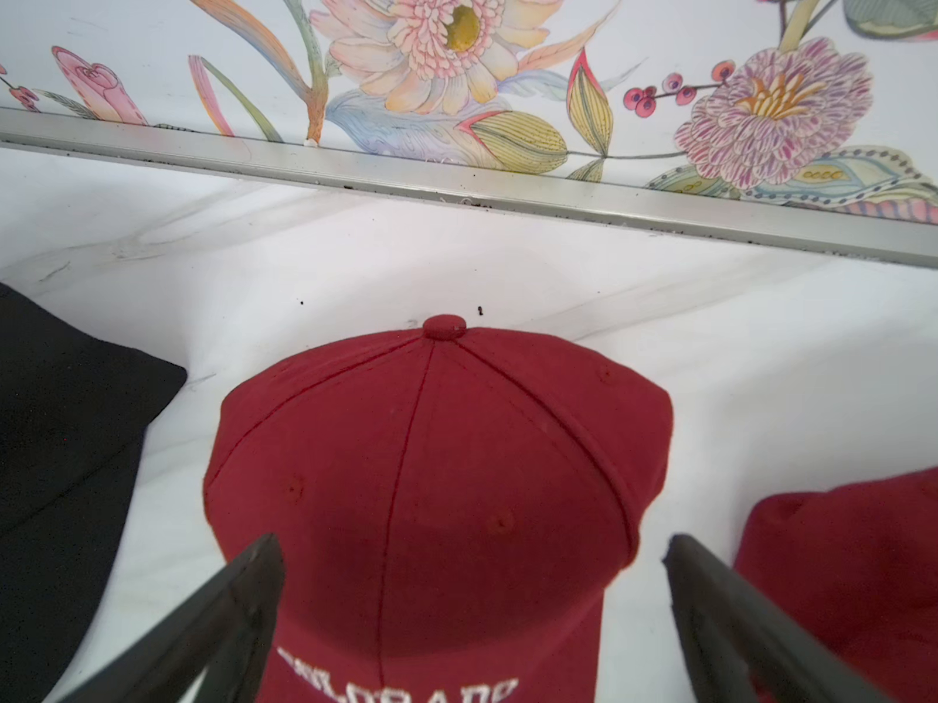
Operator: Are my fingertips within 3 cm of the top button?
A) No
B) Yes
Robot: A
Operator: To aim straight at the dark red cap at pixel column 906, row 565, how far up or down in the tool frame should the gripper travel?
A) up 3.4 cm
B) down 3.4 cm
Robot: B
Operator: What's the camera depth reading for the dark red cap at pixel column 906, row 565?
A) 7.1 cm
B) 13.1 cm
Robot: B
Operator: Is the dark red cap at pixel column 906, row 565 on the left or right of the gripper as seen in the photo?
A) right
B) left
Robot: A
